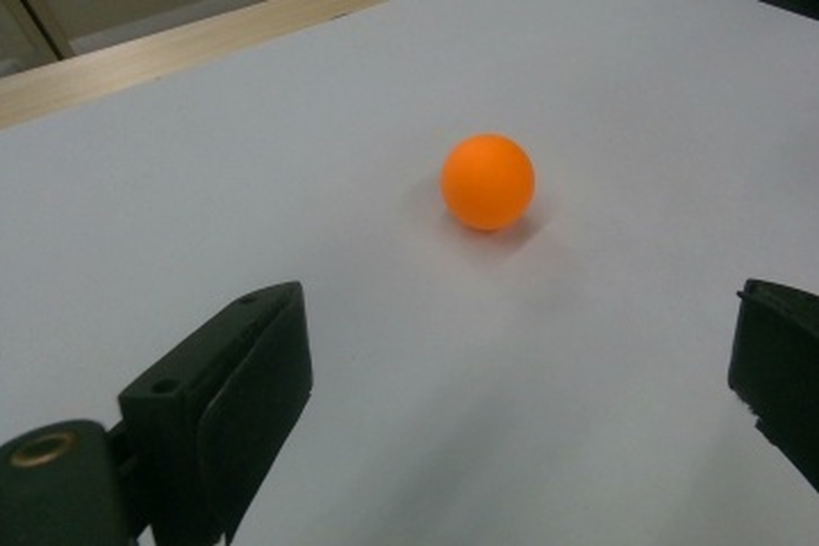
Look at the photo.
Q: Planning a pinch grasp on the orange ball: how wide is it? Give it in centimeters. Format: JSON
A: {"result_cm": 3.7}
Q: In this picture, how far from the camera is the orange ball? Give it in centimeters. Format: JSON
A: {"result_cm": 19.4}
